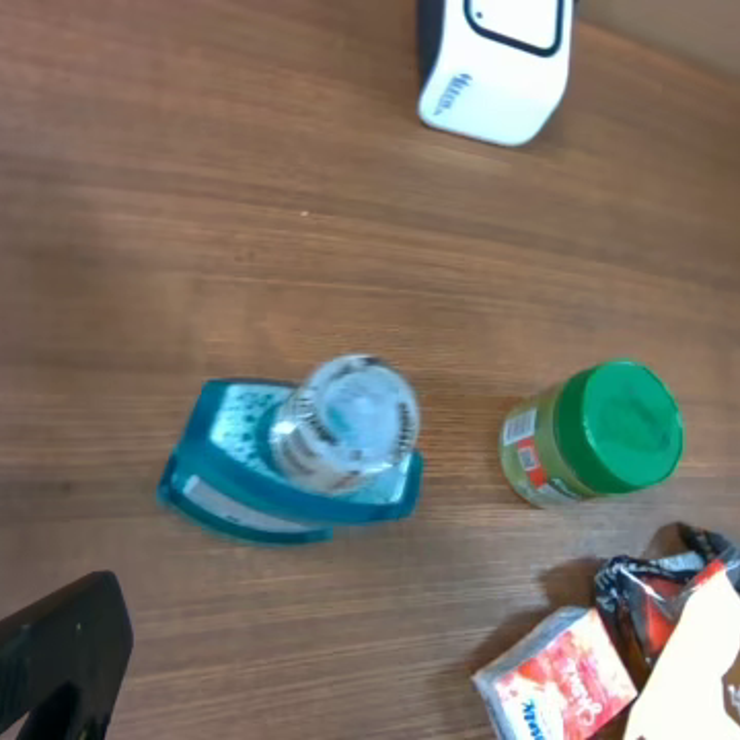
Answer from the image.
The distance separating the green-lidded jar at (x=595, y=432) from the fingertips is 23.2 centimetres.
